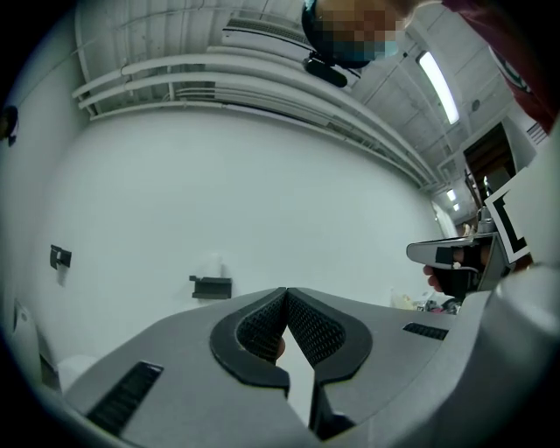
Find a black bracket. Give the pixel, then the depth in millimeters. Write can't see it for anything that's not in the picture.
(210, 285), 493mm

